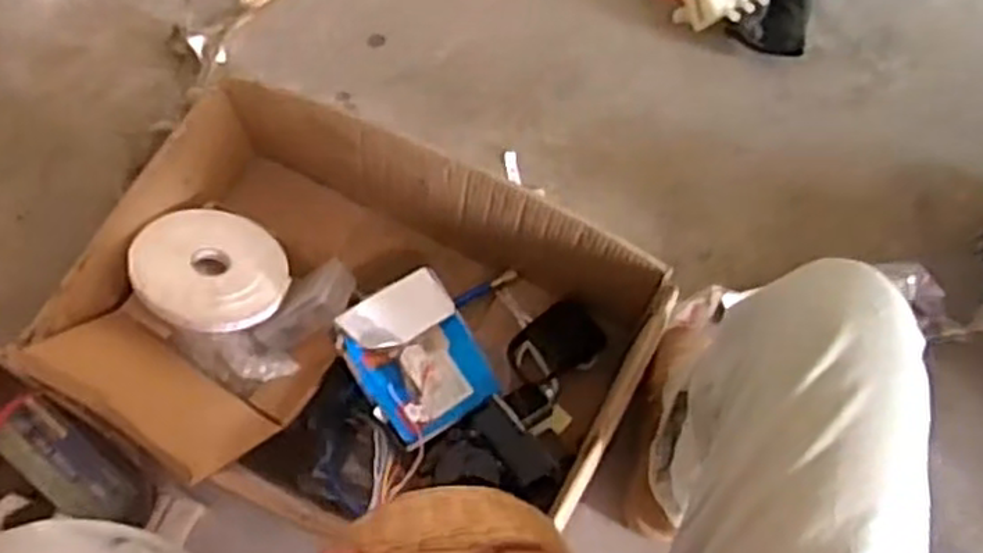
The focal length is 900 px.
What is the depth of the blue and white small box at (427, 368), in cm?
95.8
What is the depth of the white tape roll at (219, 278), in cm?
95.6
